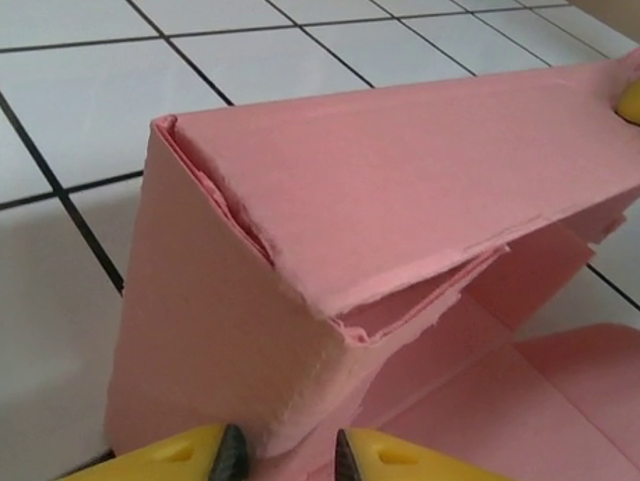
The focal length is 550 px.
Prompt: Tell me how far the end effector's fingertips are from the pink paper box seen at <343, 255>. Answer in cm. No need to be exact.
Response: 4 centimetres.

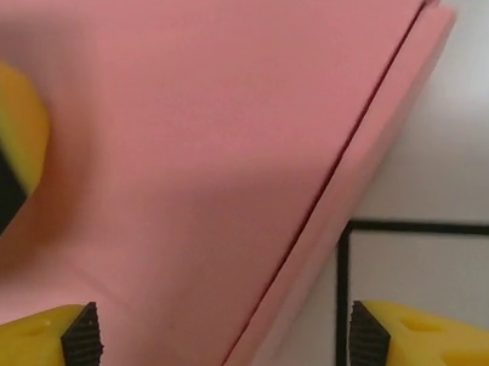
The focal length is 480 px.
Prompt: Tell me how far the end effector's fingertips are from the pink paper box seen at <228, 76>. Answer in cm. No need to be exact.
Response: 6 centimetres.

